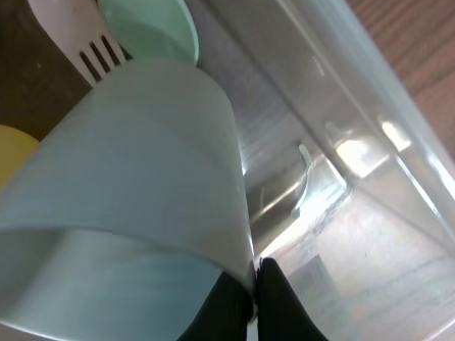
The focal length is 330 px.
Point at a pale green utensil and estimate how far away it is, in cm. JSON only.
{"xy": [151, 25], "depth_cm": 14.3}
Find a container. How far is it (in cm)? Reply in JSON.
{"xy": [372, 225], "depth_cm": 17.8}
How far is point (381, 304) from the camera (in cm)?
19.1
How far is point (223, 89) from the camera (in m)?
0.156
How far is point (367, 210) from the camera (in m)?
0.176
